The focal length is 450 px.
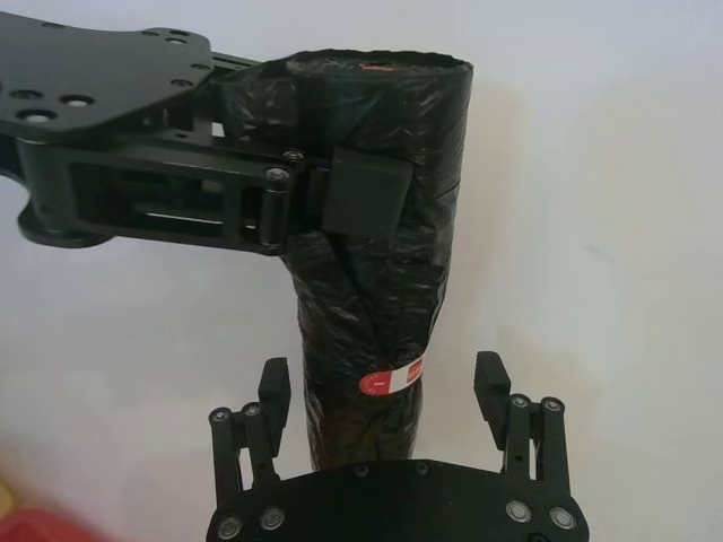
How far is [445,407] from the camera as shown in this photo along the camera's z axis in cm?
21.3

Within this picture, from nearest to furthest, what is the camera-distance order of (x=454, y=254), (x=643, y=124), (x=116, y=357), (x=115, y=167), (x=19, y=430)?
(x=115, y=167) < (x=643, y=124) < (x=454, y=254) < (x=116, y=357) < (x=19, y=430)

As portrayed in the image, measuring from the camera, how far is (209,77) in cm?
11.6

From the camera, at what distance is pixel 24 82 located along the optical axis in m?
0.088

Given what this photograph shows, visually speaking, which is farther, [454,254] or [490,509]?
[454,254]

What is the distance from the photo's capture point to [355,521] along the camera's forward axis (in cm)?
9.9

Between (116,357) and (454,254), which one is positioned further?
(116,357)

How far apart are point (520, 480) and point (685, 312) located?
0.113m

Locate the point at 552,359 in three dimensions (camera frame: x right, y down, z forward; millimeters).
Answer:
(82, 38, 192)

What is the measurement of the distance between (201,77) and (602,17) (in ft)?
0.445

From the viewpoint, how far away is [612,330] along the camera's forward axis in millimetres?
181

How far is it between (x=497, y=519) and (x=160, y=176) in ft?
0.341

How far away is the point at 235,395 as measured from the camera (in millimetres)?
260

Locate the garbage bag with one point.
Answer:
(377, 294)

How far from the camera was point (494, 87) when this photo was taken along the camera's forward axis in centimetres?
17.0

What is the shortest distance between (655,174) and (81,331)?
1.107 feet

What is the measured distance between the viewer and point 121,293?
0.912ft

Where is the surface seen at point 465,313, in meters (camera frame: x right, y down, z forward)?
(0.046, 0.019, 0.201)
